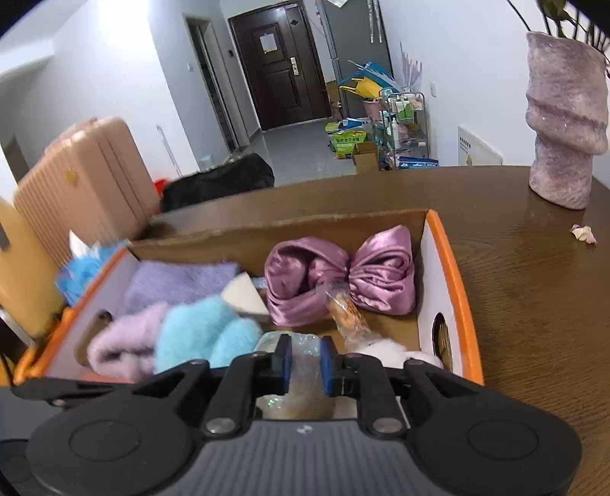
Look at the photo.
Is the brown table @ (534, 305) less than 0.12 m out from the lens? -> no
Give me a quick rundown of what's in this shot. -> A black gripper in front of an open box of rolled cloths and other small items on a brown table, with a vase, a pink suitcase and a door in the background.
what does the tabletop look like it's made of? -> dark brown wood
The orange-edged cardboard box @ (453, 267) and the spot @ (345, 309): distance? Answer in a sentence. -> It comes to 0.075 m.
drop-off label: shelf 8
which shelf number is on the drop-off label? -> shelf 8
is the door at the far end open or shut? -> shut
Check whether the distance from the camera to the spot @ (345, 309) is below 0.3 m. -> yes
